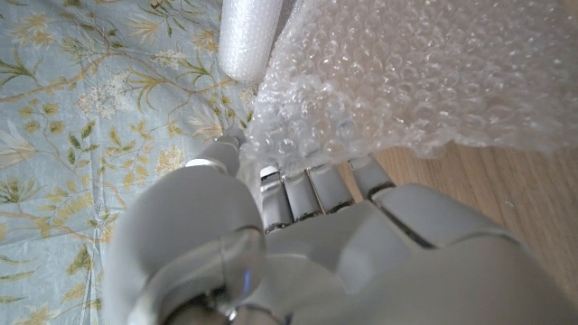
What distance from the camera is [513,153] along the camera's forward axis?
0.605 feet

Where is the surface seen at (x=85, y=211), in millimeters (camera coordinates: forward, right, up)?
(472, -468, -95)

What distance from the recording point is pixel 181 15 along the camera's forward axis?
0.702m

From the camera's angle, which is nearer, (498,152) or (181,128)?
(498,152)

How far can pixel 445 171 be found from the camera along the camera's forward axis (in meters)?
0.236

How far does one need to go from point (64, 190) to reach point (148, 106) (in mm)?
266

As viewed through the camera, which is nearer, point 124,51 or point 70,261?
point 70,261

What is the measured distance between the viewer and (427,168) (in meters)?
0.254

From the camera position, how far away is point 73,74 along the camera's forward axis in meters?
0.538

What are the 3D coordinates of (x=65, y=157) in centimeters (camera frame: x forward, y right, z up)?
(49.0, -53.4, 2.2)

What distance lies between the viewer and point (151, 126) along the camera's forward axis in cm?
55.7

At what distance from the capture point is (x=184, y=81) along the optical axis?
0.642m

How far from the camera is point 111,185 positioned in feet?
1.647

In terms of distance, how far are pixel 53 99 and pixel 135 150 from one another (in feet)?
0.747

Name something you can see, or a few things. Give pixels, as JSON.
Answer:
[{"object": "bubbled sheet", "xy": [415, 72]}, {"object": "roll", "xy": [254, 37]}]

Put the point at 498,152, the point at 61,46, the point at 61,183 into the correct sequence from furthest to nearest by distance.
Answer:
1. the point at 61,46
2. the point at 61,183
3. the point at 498,152

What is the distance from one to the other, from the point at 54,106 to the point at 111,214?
300 mm

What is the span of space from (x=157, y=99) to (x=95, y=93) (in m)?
0.149
